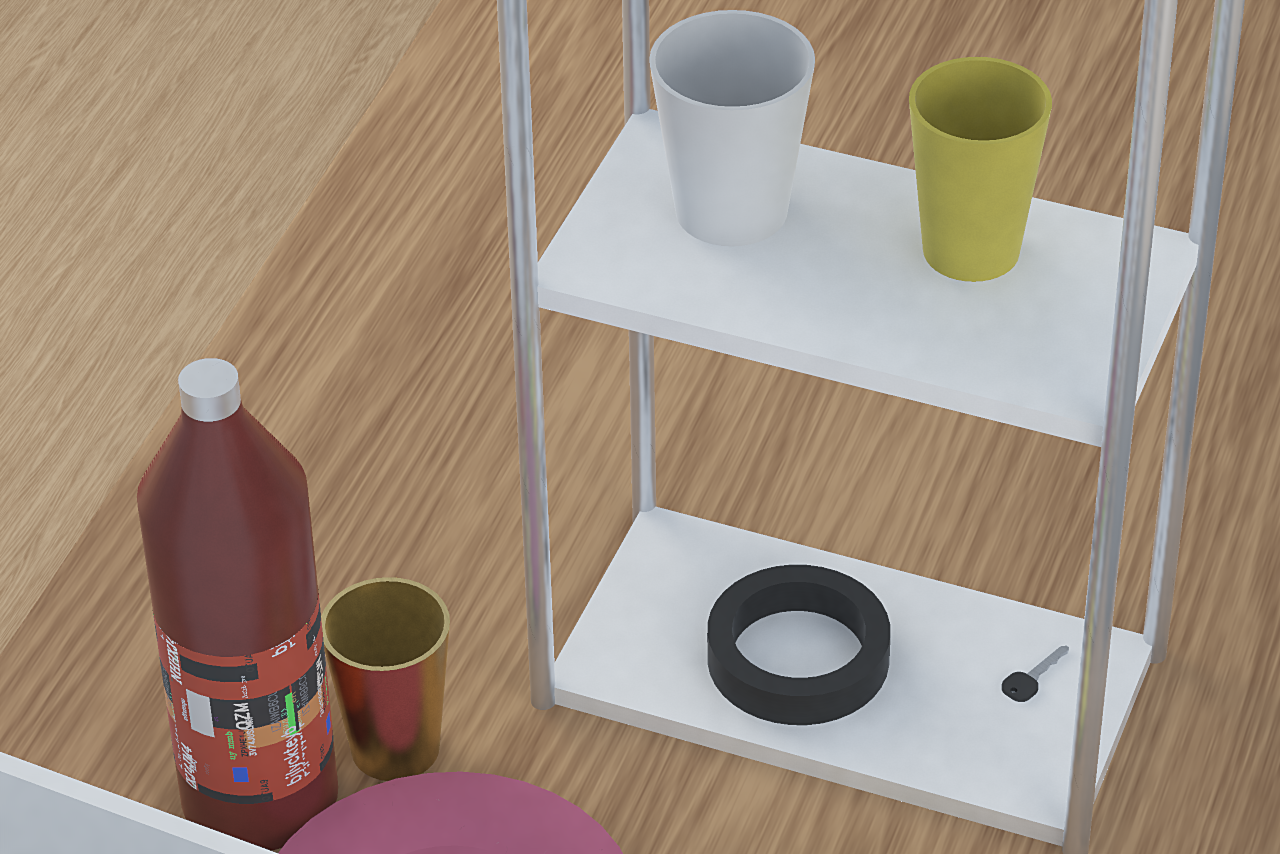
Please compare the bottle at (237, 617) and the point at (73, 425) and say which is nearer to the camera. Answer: The bottle at (237, 617).
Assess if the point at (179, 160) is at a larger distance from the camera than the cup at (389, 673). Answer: Yep.
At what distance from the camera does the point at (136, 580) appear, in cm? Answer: 219 cm.
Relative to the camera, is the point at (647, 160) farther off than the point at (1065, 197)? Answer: Nope.
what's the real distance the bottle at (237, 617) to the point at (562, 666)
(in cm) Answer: 27 cm.
